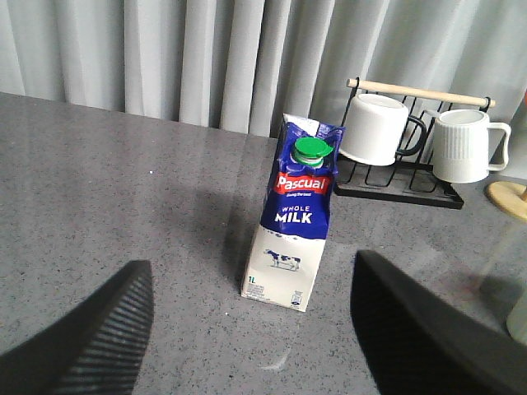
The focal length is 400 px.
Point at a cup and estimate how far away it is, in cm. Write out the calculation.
Position in the image: (377, 118)
Edge pixels: (346, 123), (425, 141)
Apparent size = √((425 − 346)² + (141 − 123)²) = 81 px
True size ≈ 12.9 cm
Depth = focal length × true size ÷ apparent size = 400 × 12.9 ÷ 81 = 63.7 cm
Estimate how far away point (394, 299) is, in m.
0.089
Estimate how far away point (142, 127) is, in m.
0.757
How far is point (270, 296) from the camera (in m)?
0.447
